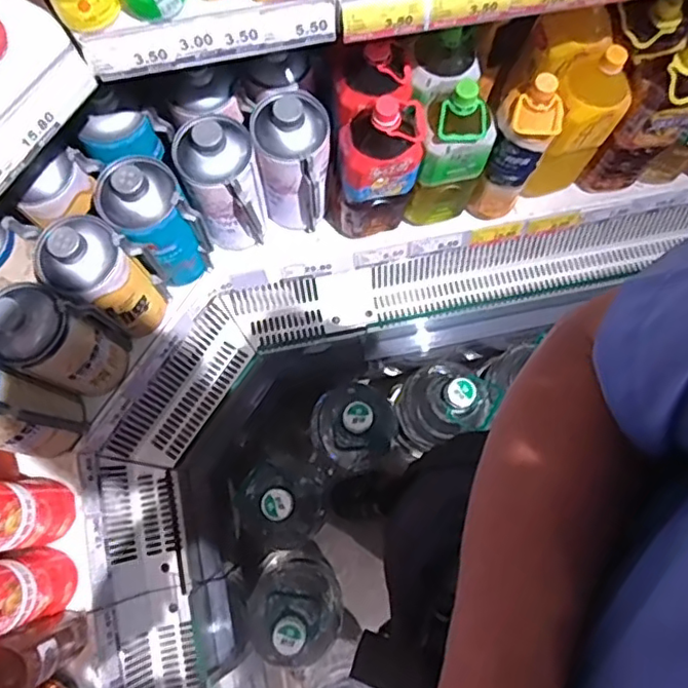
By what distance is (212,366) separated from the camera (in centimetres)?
104.2

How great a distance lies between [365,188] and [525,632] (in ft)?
2.223

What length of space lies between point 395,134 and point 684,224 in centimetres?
63.1

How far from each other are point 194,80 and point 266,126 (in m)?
0.116

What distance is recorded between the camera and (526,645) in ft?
0.867

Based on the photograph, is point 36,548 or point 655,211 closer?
point 36,548

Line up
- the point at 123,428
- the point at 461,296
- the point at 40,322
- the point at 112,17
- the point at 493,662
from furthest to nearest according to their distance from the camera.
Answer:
the point at 461,296 > the point at 123,428 > the point at 40,322 > the point at 112,17 > the point at 493,662

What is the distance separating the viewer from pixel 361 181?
0.830 m

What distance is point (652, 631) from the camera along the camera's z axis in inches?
9.41

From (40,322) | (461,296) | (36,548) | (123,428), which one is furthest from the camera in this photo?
(461,296)

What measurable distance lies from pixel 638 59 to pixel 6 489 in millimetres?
1013

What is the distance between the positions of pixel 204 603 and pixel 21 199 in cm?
63.9

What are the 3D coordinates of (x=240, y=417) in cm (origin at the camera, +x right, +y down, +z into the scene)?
(-22.0, 15.6, 129.1)

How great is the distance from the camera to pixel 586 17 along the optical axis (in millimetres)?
828

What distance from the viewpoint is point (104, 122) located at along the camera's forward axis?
802 millimetres

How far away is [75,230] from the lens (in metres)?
0.744

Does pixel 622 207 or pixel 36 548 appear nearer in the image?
pixel 36 548

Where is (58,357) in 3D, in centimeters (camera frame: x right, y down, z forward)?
(-36.9, 1.8, 78.2)

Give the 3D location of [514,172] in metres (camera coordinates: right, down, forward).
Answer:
(0.249, -0.250, 0.882)

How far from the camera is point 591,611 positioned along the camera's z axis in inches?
11.14

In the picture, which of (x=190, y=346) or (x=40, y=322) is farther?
(x=190, y=346)

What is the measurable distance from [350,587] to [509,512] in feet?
3.441

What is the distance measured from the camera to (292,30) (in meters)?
0.657
